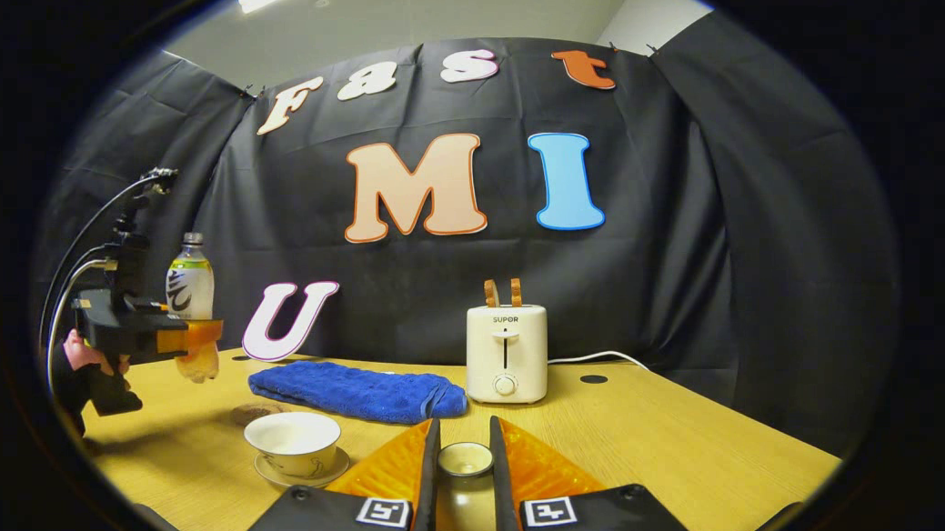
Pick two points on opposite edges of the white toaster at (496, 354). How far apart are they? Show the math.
Actual size ≈ 12.5 cm
Endpoints: (467, 354), (547, 354)
Size in the image = 547 − 467 = 80 px
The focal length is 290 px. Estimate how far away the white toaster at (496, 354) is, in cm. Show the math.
Distance from the camera = focal length × actual size ÷ size in the image = 290 × 12.5 ÷ 80 = 45.3 cm
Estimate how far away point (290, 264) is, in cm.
82.0
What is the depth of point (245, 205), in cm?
83.0
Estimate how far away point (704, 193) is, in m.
0.53
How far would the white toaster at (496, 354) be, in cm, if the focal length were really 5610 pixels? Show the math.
Distance from the camera = focal length × actual size ÷ size in the image = 5610 × 12.5 ÷ 80 = 876.6 cm
